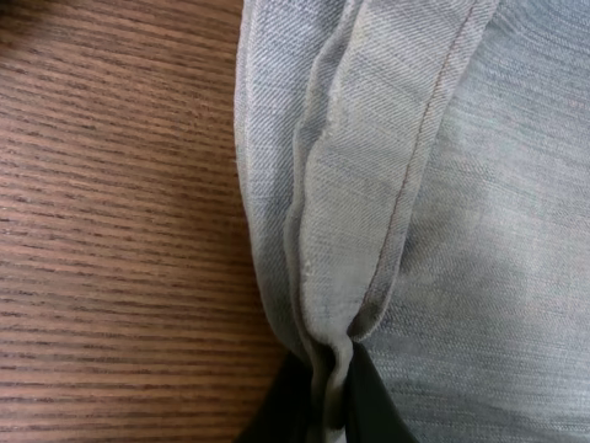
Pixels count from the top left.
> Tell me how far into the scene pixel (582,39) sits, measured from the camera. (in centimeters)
11.1 cm.
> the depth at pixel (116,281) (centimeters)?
8.9 cm.
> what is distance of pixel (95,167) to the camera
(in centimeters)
8.6 cm.
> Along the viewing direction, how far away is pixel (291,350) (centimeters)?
9.4 cm.
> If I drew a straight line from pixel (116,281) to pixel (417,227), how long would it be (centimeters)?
7.1 cm.
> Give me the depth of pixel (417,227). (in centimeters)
10.0 cm.
